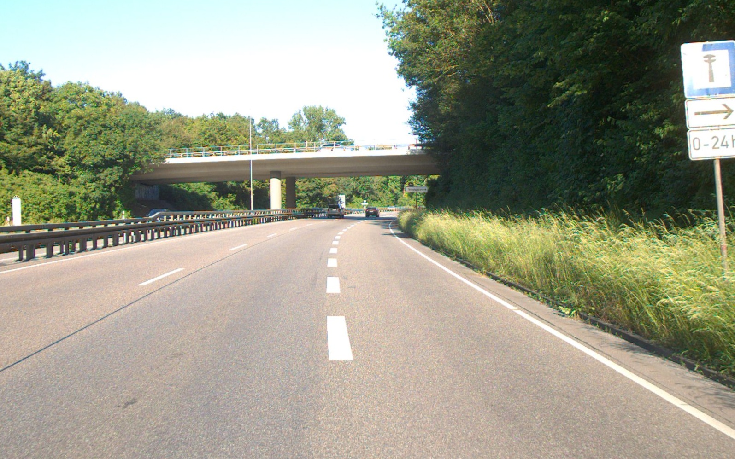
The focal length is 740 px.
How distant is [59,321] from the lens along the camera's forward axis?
9.59 meters

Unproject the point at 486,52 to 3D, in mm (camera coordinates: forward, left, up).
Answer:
(25538, -4113, 5808)

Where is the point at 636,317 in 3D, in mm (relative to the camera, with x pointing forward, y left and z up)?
(9431, -3368, -1049)

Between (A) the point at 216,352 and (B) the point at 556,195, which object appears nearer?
(A) the point at 216,352

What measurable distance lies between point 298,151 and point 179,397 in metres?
71.5

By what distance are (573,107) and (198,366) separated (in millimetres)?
15661

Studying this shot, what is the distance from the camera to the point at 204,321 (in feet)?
32.5

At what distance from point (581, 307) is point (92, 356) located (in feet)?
22.9

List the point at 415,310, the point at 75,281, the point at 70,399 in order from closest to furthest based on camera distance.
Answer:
the point at 70,399, the point at 415,310, the point at 75,281

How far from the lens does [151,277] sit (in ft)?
50.7

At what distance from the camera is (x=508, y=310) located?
11280 mm

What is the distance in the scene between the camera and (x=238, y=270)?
17515 mm

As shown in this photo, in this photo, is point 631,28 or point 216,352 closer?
point 216,352

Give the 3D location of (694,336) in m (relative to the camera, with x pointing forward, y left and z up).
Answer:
(7.87, -3.41, -1.07)

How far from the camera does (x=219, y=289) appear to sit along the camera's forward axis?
13513mm

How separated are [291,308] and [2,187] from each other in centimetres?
6138

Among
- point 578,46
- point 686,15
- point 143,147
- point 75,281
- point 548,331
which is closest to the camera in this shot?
point 548,331

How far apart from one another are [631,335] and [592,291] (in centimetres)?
188

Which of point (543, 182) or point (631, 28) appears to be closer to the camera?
point (631, 28)

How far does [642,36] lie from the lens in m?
17.5

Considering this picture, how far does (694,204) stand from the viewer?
1437cm

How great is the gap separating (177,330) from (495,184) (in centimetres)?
2696

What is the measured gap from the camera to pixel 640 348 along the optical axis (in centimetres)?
848
